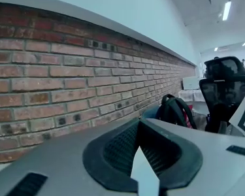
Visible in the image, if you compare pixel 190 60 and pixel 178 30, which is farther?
pixel 190 60

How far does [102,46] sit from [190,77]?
183.5 cm

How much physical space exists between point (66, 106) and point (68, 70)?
0.594 feet

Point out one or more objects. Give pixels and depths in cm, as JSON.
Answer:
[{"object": "brick wall", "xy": [56, 76], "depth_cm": 43.2}]

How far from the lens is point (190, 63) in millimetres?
2371

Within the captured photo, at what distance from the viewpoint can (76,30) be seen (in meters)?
0.453

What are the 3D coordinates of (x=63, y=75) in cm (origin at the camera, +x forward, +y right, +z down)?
(45.4, -29.3, -9.8)

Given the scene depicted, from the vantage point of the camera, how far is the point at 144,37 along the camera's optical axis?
2.273ft

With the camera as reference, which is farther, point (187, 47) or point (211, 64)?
point (187, 47)

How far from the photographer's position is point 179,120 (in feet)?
1.920

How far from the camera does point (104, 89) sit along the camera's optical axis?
61.9 cm

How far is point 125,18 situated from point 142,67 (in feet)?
1.533

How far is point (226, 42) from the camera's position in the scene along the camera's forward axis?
220.4cm

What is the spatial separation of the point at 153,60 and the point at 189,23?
9.610 ft

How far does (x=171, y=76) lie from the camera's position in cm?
139.8

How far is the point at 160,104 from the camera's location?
112.0 centimetres

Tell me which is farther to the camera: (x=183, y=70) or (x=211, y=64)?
(x=183, y=70)

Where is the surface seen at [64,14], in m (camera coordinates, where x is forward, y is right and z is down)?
(0.350, -0.313, -0.392)
